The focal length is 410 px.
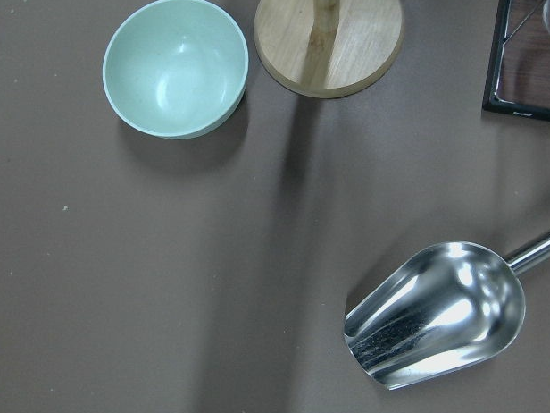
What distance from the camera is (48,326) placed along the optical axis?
40.5 centimetres

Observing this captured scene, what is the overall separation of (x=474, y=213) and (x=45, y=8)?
1.644ft

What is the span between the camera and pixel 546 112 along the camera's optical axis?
373 millimetres

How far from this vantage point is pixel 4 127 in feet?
1.451

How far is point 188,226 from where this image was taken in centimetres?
40.4

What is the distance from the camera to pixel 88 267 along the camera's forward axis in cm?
40.9

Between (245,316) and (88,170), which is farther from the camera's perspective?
(88,170)

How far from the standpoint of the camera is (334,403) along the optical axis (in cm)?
36.6

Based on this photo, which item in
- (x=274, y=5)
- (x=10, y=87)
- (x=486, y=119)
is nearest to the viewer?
(x=486, y=119)

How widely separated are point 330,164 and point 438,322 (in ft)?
0.553

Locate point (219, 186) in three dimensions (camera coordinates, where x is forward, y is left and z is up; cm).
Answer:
(40.7, 5.5, 2.0)

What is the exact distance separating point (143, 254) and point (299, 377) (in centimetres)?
18.8

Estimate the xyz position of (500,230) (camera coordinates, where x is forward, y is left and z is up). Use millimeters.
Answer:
(372, -204, -21)

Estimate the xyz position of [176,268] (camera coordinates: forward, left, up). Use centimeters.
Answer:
(40.0, 9.5, -6.0)

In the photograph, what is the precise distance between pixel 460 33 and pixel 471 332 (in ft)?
0.924

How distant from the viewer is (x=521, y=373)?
0.353 meters

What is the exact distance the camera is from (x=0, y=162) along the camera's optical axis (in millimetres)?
437

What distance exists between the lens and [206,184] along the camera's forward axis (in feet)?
1.341

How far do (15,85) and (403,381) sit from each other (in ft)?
1.599

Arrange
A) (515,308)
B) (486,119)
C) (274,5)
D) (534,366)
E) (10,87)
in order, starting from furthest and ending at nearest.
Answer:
(10,87), (274,5), (486,119), (534,366), (515,308)

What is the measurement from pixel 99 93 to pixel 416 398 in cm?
42.8

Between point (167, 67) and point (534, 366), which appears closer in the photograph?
point (534, 366)

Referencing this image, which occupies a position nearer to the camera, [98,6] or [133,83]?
[133,83]
